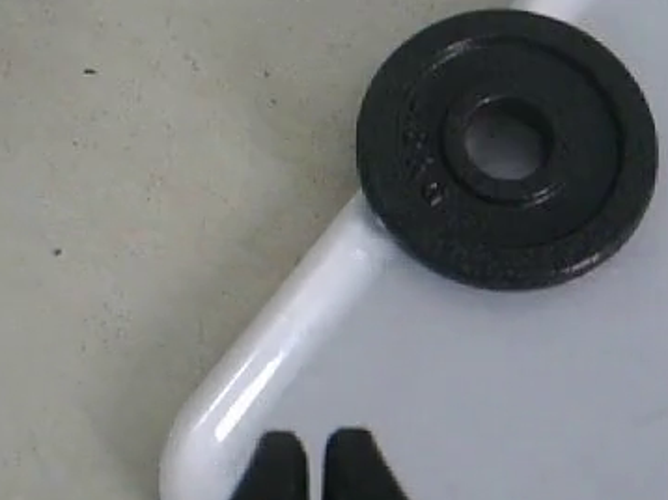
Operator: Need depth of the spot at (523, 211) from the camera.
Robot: It's about 275 millimeters away.
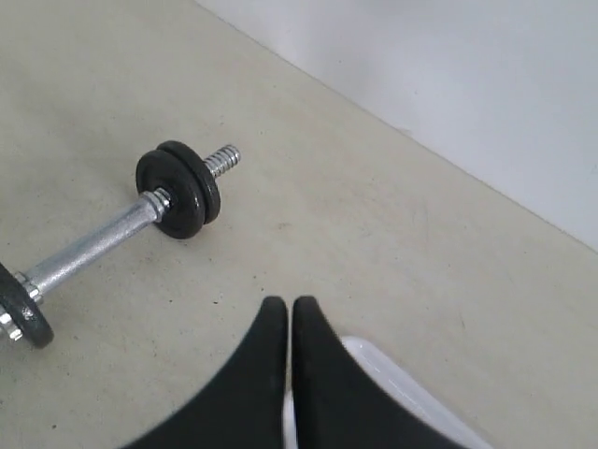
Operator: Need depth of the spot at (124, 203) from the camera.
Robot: It's about 500 millimeters away.
